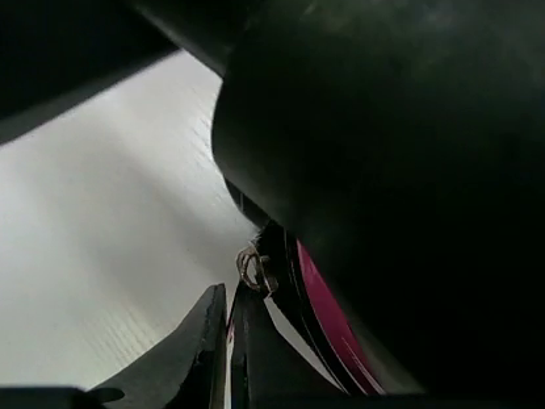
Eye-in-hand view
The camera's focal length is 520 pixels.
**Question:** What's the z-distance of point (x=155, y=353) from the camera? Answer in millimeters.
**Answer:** 92 millimeters

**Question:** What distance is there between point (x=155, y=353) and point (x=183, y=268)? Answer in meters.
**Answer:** 0.173 meters

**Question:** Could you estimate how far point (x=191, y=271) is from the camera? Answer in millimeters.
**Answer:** 263 millimeters

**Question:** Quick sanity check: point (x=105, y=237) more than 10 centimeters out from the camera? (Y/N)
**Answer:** Y

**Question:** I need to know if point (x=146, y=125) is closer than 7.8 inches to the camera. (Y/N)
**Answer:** N

